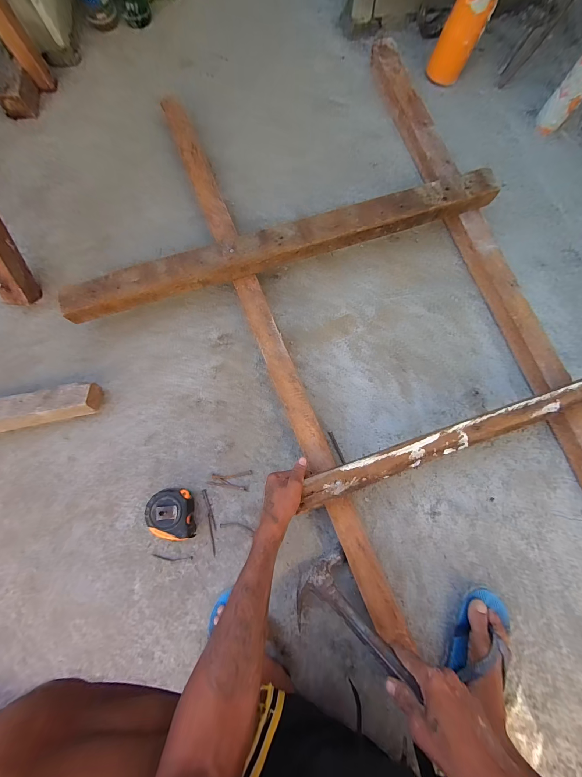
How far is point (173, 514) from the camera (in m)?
0.490
